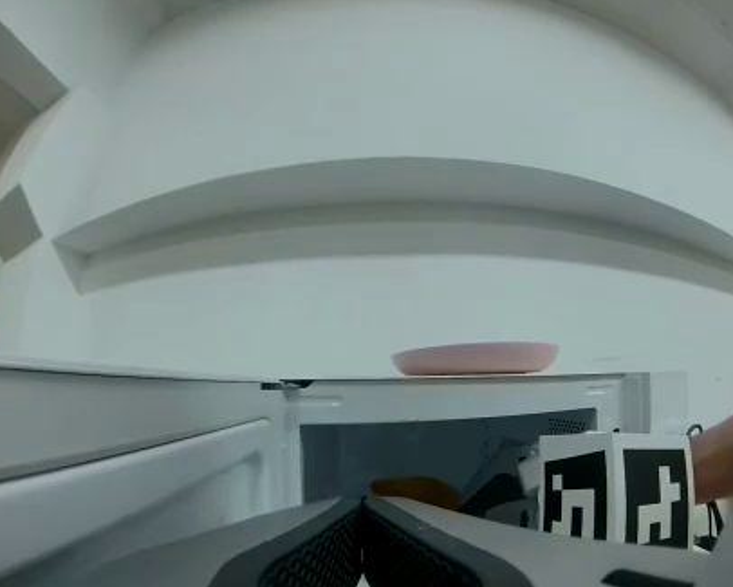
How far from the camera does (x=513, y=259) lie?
681 millimetres

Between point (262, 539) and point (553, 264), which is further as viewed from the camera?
point (553, 264)

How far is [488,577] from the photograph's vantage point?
3.6 centimetres

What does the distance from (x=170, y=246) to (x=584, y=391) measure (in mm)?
994

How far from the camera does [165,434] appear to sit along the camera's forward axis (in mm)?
63

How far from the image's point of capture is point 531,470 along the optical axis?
0.133 metres

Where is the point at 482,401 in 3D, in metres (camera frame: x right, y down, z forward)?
(0.092, 0.081, 0.191)

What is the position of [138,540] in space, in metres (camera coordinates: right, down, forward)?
(-0.070, 0.069, 0.044)

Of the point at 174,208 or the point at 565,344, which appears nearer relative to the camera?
the point at 565,344

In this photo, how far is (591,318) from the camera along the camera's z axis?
0.626 metres

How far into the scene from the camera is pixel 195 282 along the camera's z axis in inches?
27.42

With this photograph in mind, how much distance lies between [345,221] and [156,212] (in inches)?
21.19

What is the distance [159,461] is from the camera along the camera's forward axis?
5.7cm

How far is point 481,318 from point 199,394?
0.645 metres

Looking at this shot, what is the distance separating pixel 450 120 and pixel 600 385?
26.05 inches

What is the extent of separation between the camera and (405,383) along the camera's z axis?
0.622 feet

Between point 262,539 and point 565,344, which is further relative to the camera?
point 565,344

